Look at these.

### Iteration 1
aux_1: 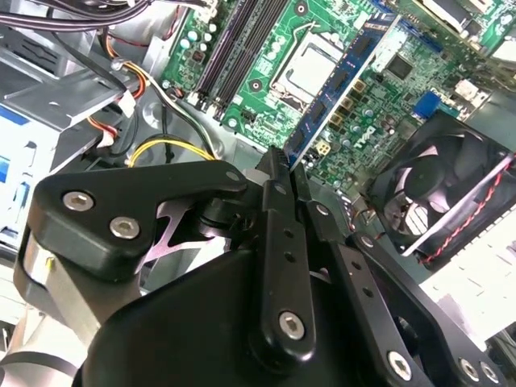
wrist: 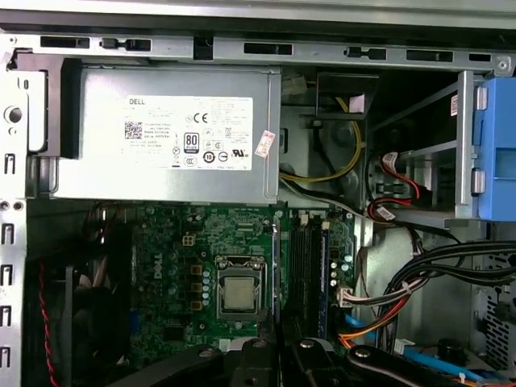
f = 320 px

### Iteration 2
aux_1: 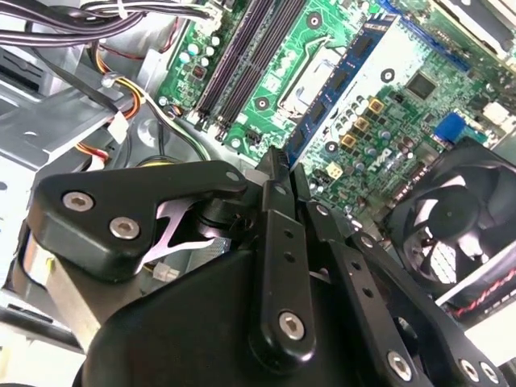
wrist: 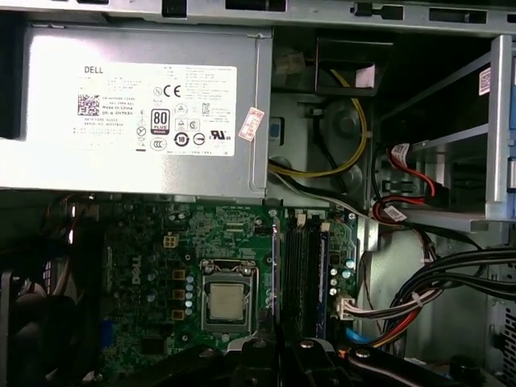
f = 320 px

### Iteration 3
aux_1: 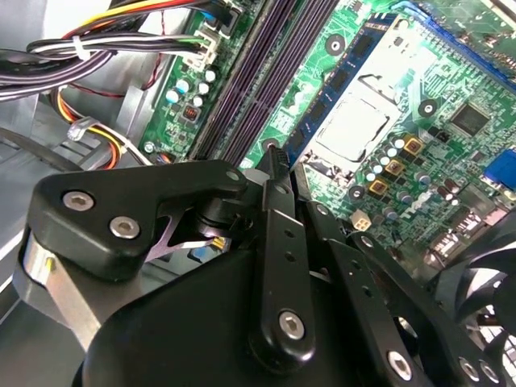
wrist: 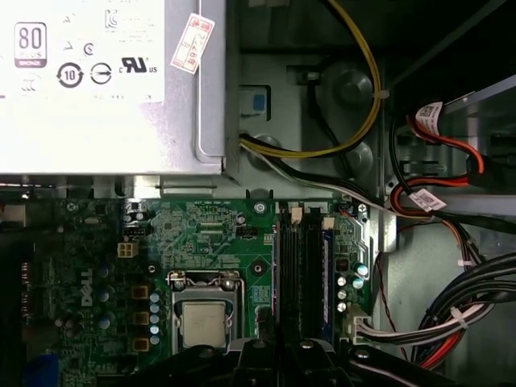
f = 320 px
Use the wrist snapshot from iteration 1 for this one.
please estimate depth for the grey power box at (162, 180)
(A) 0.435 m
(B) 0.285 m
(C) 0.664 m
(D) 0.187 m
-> D
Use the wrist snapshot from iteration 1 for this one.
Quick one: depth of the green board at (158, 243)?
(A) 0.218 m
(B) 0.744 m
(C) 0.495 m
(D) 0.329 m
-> D
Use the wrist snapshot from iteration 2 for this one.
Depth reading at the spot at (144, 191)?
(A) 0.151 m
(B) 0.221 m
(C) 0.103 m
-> A
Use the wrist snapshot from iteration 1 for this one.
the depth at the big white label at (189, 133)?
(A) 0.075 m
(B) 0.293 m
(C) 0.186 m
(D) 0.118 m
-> C
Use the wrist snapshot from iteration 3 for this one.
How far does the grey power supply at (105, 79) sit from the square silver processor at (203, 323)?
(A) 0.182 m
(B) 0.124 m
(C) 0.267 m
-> A
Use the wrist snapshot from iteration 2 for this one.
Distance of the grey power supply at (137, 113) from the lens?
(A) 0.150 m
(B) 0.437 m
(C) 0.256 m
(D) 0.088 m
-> A
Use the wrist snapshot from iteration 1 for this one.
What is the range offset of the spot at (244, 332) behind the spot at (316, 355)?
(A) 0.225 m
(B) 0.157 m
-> A
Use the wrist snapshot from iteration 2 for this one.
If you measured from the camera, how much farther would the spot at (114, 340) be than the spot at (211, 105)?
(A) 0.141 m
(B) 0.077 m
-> A
